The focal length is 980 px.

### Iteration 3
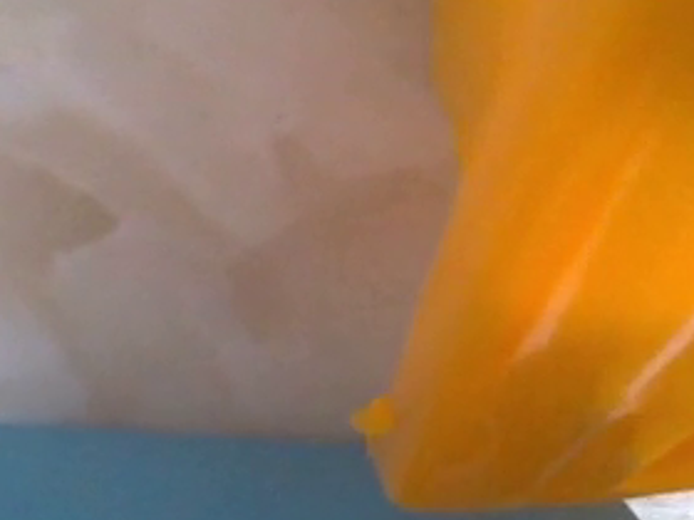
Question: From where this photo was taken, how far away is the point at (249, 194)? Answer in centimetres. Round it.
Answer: It's about 9 cm away.


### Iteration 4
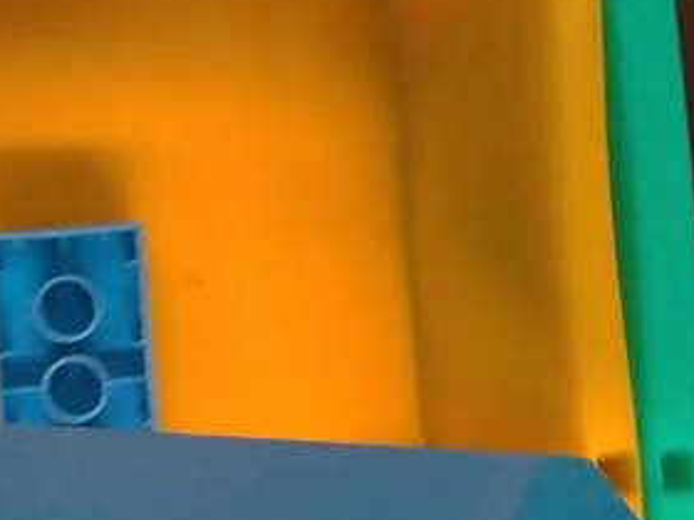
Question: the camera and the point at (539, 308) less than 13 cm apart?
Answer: nope

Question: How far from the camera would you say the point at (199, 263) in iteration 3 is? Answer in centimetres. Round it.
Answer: Maybe 9 cm.

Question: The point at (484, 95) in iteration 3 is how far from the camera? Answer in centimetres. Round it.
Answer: The point at (484, 95) in iteration 3 sits about 9 cm away.

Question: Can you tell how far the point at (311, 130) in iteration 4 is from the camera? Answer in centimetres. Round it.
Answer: That's 22 cm.

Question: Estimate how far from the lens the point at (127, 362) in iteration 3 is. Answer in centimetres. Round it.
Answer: 10 cm from the camera.

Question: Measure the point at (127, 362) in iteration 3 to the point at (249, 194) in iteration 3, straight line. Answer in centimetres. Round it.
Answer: That's roughly 2 cm.

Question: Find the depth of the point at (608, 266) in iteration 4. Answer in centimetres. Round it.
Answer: That's 16 cm.

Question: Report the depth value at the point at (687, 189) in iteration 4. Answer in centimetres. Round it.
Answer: That's 16 cm.

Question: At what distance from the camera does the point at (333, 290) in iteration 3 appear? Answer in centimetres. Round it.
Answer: It's about 10 cm away.

